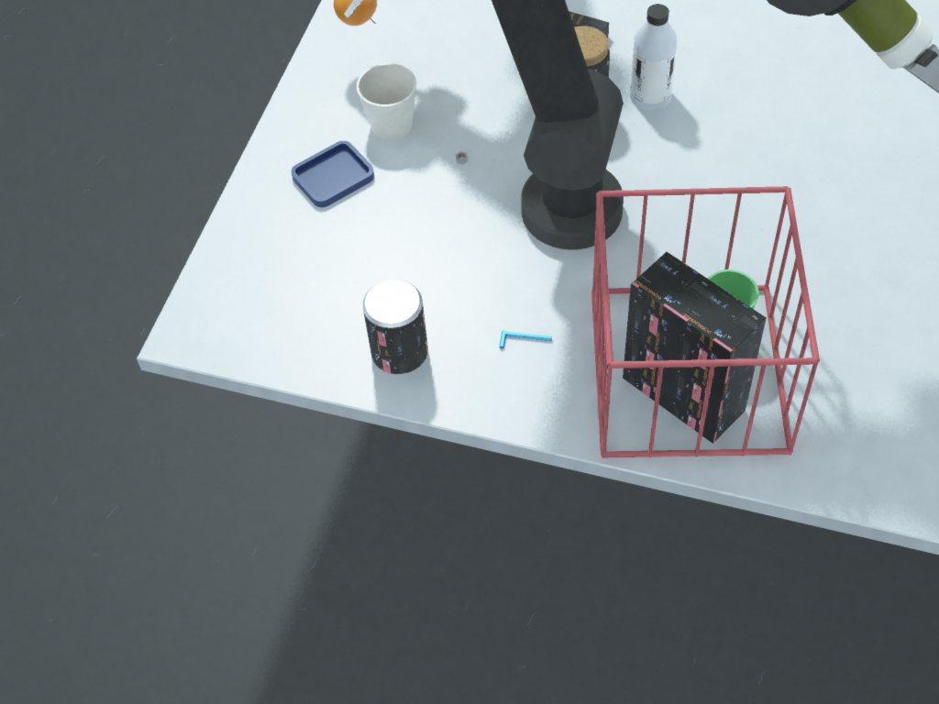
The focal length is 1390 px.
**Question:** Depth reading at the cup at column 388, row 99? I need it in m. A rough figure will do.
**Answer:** 2.0 m

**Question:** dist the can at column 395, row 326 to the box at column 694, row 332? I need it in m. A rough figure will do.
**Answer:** 0.4 m

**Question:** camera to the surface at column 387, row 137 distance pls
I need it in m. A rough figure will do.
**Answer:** 2.0 m

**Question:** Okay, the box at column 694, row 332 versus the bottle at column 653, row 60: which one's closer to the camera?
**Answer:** the box

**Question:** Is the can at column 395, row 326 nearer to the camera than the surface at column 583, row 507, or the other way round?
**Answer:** the can at column 395, row 326

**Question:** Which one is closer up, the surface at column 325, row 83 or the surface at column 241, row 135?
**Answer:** the surface at column 325, row 83

